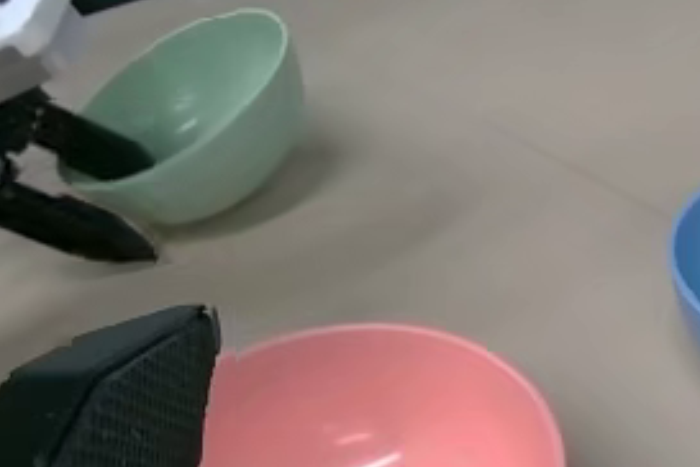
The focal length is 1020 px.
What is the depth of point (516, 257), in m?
0.44
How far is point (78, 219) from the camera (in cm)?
44.4
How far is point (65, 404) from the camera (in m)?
0.07
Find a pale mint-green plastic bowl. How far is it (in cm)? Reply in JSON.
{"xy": [211, 96], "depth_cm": 52.8}
